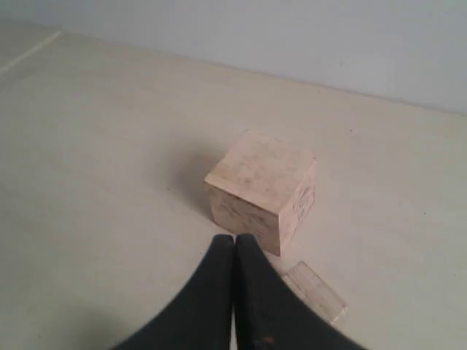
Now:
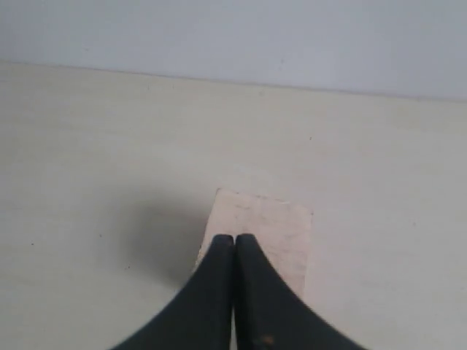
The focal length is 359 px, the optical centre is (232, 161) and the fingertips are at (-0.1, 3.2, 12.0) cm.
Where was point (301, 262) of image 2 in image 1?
[291, 186]
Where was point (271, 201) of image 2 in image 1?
[284, 144]
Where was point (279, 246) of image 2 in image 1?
[278, 172]
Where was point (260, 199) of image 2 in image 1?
[277, 141]
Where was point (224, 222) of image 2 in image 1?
[242, 150]
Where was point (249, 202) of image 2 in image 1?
[266, 141]
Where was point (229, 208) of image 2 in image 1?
[249, 142]
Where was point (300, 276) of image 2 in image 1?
[287, 195]
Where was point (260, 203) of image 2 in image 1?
[275, 144]
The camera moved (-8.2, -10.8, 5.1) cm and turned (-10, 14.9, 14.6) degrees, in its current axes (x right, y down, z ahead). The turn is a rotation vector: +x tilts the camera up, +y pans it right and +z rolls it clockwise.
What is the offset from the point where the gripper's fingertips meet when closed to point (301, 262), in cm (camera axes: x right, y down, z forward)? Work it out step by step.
In image 1: (291, 186)
Lens distortion: small
With the camera's turn undone = (291, 186) rotated by (10, -14.9, -14.6) degrees = (194, 120)
Shift in y = 120 - 262 = -142 px
Pixels from centre = 120 - 161 = -41 px
Depth = (focal length * move down - pixels from centre * move ahead) / shift = (359 * (-10.8) - (-41) * 5.1) / (-142) = (-3877.2 - (-209.1)) / (-142) = -3668.1 / (-142) = 25.8 cm
Right of the camera = (x - centre x) * depth / focal length = (301 - 232) * 25.8 / 359 = 5.0 cm
Down from the camera = (y - centre y) * depth / focal length = (262 - 161) * 25.8 / 359 = 7.3 cm
Offset = (right, down, depth) - fingertips = (5.0, 7.3, 25.8) - (-0.1, 3.2, 12.0) = (5.1, 4.1, 13.8) cm
Would closing now pinch that exact spot? no
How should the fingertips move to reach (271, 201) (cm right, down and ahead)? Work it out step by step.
In image 1: (284, 144)
Lens distortion: small
With the camera's turn undone = (284, 144) rotated by (10, -14.9, -14.6) degrees = (177, 80)
Shift in y = 80 - 201 = -121 px
Pixels from centre = 80 - 161 = -81 px
Depth = (focal length * move down - pixels from centre * move ahead) / shift = (359 * (-10.8) - (-81) * 5.1) / (-121) = (-3877.2 - (-413.1)) / (-121) = -3464.1 / (-121) = 28.6 cm
Right of the camera = (x - centre x) * depth / focal length = (271 - 232) * 28.6 / 359 = 3.1 cm
Down from the camera = (y - centre y) * depth / focal length = (201 - 161) * 28.6 / 359 = 3.2 cm
Offset = (right, down, depth) - fingertips = (3.1, 3.2, 28.6) - (-0.1, 3.2, 12.0) = (3.2, 0.0, 16.6) cm
Would closing now pinch that exact spot? no
